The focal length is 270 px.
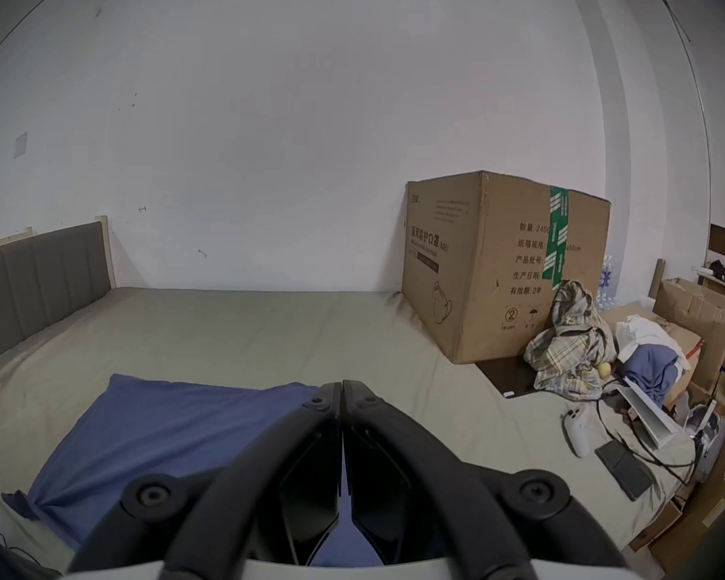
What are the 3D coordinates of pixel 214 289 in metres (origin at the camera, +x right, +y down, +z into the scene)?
(-0.694, 0.005, 1.145)

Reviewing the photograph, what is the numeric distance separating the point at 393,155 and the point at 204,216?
87.7cm

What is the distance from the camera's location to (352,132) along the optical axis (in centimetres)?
99.6

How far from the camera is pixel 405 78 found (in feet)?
3.05

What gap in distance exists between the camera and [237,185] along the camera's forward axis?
100.8 cm

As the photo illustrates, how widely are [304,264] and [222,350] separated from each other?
0.58 m

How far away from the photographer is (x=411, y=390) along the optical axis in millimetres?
584

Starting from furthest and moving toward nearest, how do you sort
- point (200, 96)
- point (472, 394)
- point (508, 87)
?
point (508, 87), point (200, 96), point (472, 394)

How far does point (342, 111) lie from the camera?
3.147 ft

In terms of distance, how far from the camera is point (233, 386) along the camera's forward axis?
1.763 ft

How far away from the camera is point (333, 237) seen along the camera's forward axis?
1.14 meters

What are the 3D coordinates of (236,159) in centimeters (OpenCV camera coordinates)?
(-53.3, -54.6, 96.9)

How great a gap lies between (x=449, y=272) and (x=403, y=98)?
80.8cm

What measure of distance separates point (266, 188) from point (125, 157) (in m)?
0.80

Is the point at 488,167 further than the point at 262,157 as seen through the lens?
Yes

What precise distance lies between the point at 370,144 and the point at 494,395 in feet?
3.32

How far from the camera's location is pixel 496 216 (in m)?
0.57

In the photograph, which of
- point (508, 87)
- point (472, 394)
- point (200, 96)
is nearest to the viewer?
point (472, 394)

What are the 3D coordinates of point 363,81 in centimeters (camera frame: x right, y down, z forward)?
(1.7, -88.3, 92.0)

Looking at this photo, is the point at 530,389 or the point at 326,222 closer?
the point at 530,389

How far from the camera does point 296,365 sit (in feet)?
2.13

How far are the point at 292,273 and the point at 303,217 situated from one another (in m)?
0.25

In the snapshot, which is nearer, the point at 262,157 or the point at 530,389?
the point at 530,389
